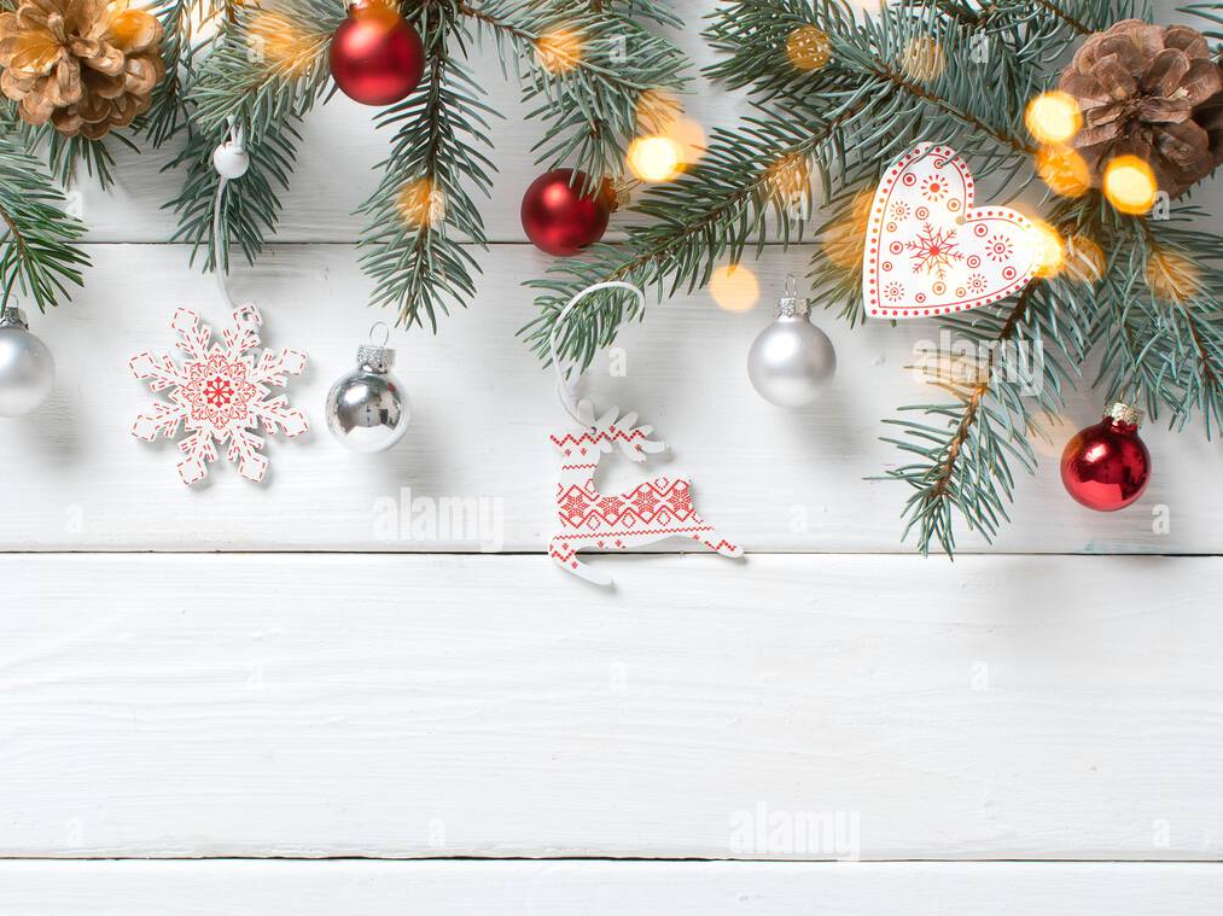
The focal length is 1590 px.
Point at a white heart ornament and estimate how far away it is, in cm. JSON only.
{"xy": [941, 240], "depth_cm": 52.3}
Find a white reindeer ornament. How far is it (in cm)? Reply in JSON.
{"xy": [580, 476], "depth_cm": 55.7}
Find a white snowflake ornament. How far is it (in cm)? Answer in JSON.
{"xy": [220, 395], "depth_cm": 55.7}
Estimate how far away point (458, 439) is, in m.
0.562
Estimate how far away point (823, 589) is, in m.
0.560
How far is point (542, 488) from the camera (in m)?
0.560
